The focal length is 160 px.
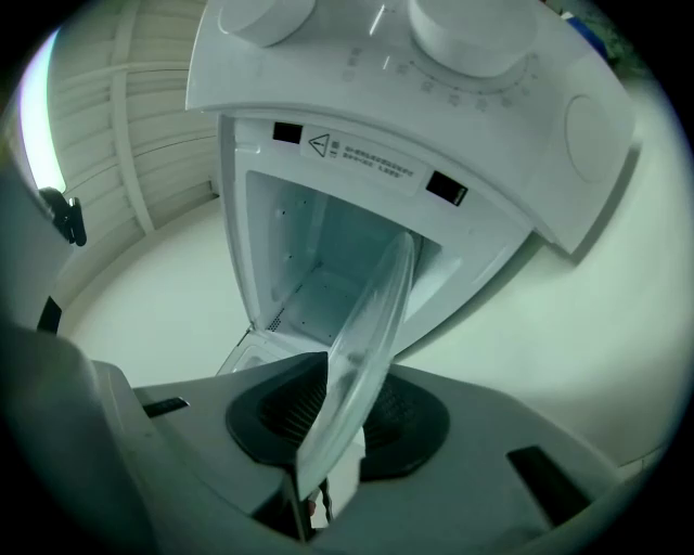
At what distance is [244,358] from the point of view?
0.252 metres

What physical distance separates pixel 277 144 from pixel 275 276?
20.1cm

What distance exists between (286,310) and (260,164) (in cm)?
29.4

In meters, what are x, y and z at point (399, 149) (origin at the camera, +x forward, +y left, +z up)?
(0.068, -0.026, 0.062)

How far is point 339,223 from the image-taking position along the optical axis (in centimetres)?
36.2

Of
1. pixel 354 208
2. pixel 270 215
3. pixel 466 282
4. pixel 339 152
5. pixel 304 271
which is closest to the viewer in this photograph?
pixel 339 152

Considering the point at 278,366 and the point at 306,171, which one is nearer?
the point at 278,366

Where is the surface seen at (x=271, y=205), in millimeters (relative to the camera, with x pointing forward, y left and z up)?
(160, 80, 73)

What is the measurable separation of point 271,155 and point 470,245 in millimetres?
145

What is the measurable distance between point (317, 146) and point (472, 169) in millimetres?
85

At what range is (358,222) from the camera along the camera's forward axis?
34.8cm

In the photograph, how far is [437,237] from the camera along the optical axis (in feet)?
0.318

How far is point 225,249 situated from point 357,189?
135.4 centimetres

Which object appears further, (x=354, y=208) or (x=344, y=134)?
(x=354, y=208)

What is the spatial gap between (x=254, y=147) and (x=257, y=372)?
0.140 metres

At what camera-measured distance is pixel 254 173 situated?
4.44 inches

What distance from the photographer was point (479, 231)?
8.2 centimetres

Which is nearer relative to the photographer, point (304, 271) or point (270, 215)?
point (270, 215)

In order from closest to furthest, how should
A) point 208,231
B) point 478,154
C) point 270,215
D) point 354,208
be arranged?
point 478,154
point 270,215
point 354,208
point 208,231

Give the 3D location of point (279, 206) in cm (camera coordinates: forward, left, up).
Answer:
(17.6, 7.8, 7.8)

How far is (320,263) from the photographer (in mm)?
448

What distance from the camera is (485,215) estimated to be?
0.074 meters

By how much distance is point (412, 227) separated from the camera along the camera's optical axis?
3.89 inches
